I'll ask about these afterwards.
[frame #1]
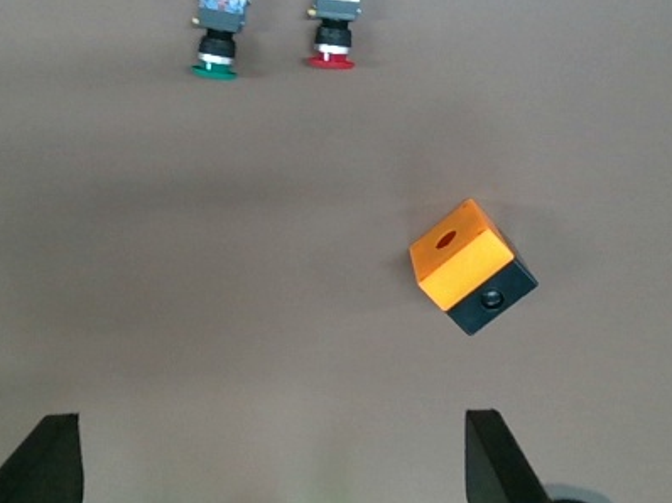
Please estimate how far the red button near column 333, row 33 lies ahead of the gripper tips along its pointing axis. 365 mm.
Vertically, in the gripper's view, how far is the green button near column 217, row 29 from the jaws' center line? 140 mm up.
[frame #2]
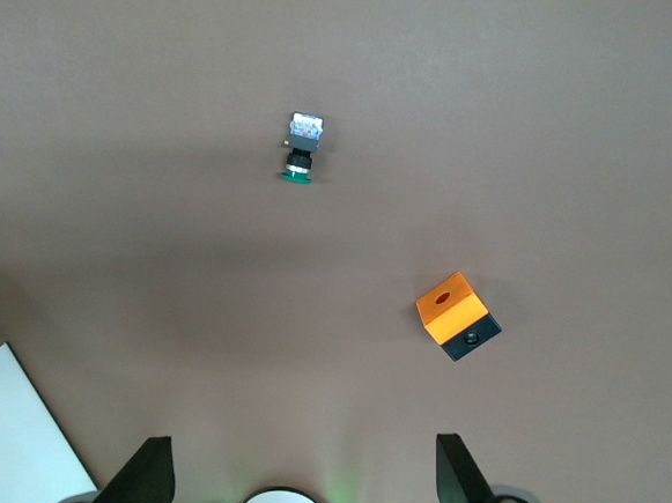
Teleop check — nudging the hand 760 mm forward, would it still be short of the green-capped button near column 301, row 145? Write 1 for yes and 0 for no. 0
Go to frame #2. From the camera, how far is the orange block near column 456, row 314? 530 mm.
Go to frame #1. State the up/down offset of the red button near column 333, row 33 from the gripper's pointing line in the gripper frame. 137 mm up.
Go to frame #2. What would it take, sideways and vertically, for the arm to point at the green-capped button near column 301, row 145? 24 mm to the left / 172 mm up.
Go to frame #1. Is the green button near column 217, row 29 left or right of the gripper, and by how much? 63 mm to the left.
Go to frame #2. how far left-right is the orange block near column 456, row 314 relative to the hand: 158 mm to the right.
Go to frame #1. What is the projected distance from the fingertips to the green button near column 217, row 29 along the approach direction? 366 mm.
